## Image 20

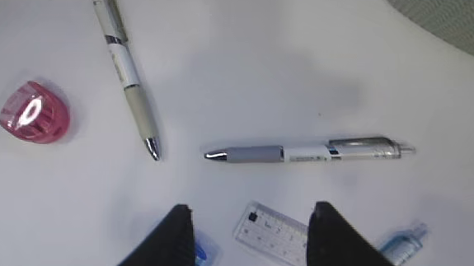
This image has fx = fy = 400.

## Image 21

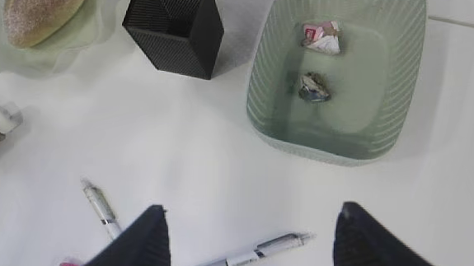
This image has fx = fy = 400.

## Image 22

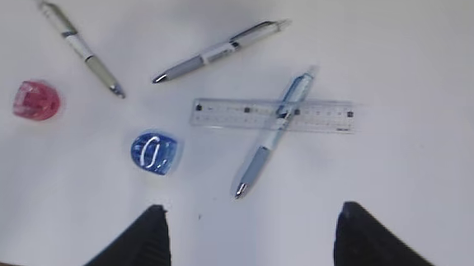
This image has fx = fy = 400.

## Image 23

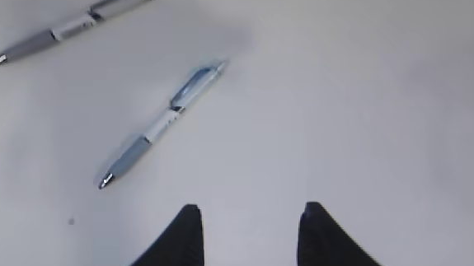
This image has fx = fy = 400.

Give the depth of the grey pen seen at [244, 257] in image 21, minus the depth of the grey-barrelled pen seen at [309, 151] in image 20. 14.7 centimetres.
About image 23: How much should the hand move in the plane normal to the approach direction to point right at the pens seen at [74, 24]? 13.6 centimetres to the left, 1.5 centimetres up.
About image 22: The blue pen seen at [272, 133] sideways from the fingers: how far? 2.7 centimetres to the right.
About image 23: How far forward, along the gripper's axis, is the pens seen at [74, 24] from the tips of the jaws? 23.8 centimetres.
